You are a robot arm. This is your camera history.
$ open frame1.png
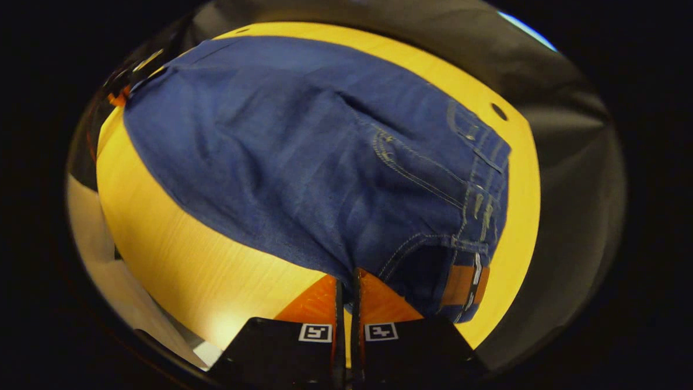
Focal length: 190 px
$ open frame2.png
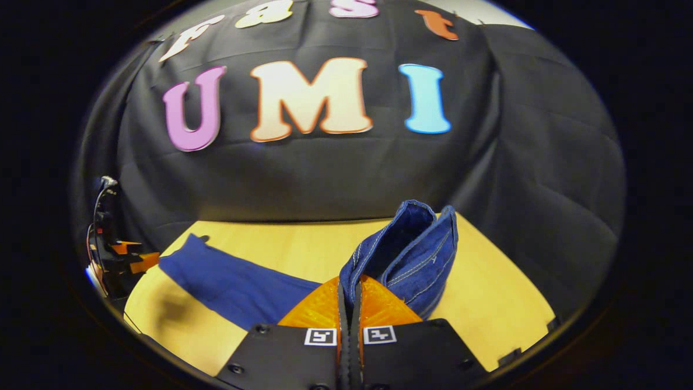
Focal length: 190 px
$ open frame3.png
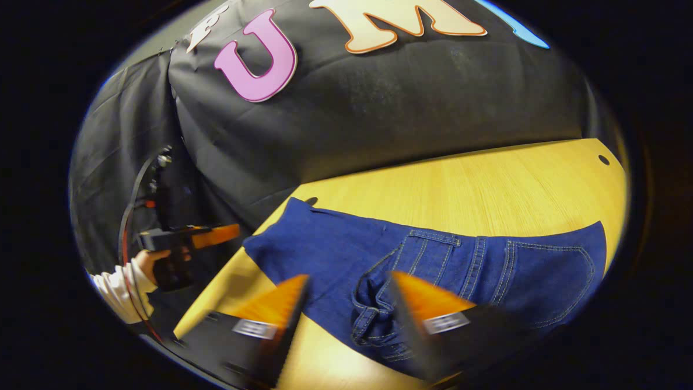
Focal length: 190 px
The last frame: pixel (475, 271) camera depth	13.9cm
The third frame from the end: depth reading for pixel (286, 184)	15.3cm
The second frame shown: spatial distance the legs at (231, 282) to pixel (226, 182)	38.5cm
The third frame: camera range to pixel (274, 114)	47.1cm
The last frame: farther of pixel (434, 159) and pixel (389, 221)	pixel (434, 159)
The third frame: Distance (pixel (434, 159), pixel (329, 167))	29.8cm
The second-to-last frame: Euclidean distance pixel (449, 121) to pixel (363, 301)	67.1cm
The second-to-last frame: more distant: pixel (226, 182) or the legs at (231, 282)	pixel (226, 182)
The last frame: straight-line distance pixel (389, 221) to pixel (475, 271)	18.7cm
